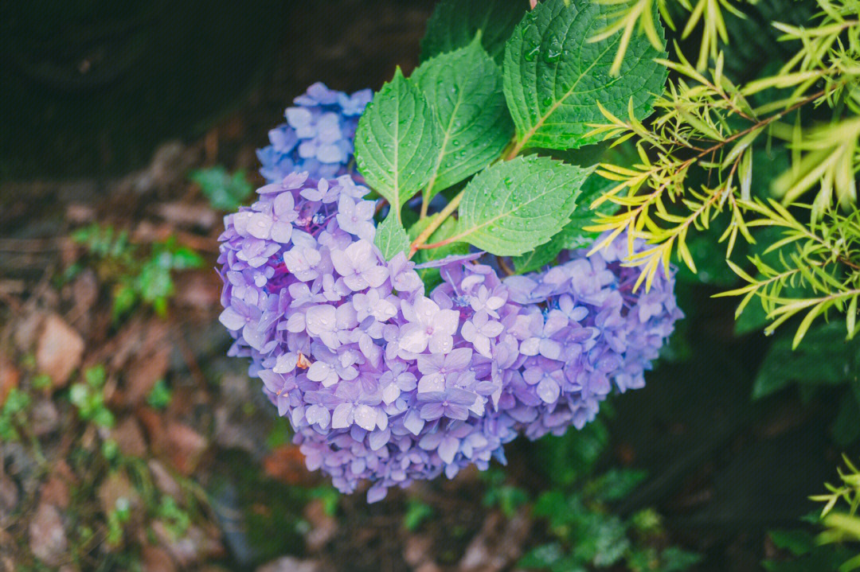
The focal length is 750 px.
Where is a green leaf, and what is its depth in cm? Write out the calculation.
Position in the image: (465, 114)
Endpoints: (460, 180), (475, 38)
Span in the image = sqrt((475 - 460)^2 + (180 - 38)^2) = 143 px
True span ≈ 6.8 cm
Distance = focal length * true span / span in the image = 750 * 6.8 / 143 = 35.7 cm
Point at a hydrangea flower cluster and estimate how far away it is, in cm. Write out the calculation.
Position in the image: (421, 344)
Endpoints: (222, 303), (642, 375)
Span in the image = sqrt((642 - 222)^2 + (375 - 303)^2) = 426 px
True span ≈ 18.0 cm
Distance = focal length * true span / span in the image = 750 * 18.0 / 426 = 31.7 cm
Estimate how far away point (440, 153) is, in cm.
35.7
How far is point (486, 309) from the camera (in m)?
0.311
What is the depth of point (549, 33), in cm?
32.6
